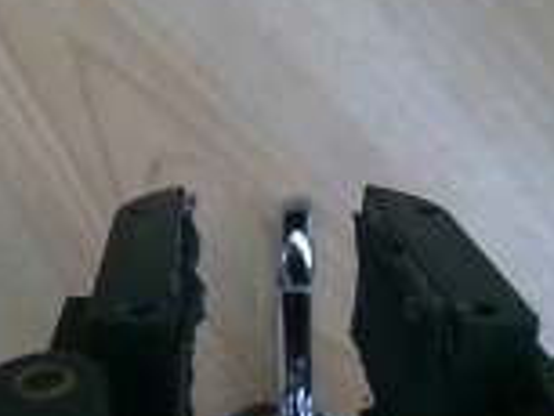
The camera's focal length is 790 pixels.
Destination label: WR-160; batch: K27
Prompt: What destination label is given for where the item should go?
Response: WR-160

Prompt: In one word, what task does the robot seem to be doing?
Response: Grasping

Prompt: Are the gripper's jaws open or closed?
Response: The gripper is open.

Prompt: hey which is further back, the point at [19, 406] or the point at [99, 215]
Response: the point at [99, 215]

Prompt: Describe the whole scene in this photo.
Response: Two black gripper jaws with rough inner edges reach in from the bottom of the view. A narrow, shiny metal object sits in the gap between them. Behind them is a pale surface with a wood-grain pattern.

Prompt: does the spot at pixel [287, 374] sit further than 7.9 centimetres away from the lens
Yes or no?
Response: yes

